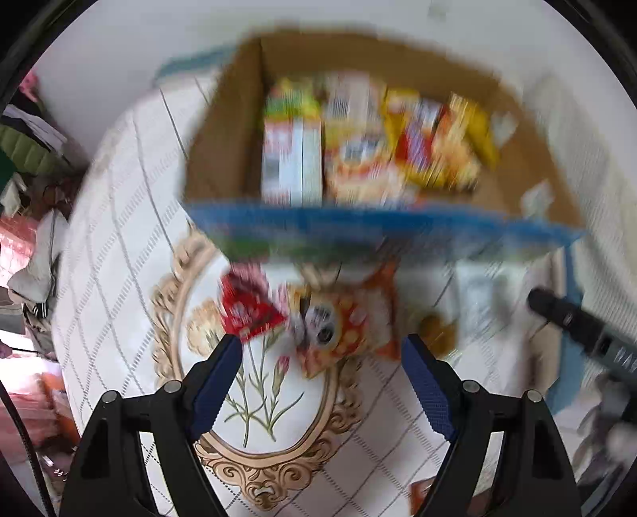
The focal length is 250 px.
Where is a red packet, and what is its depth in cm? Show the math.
Location: (251, 315)
Opposite edges: (221, 277), (260, 333)
Size in pixels = sqrt((260 - 221)^2 + (333 - 277)^2) = 68 px
Real size ≈ 5.1 cm
Distance = focal length * real size / size in pixels = 250 * 5.1 / 68 = 18.8 cm
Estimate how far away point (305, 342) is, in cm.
17.5
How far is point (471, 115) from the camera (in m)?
0.22
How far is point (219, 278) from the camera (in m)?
0.17
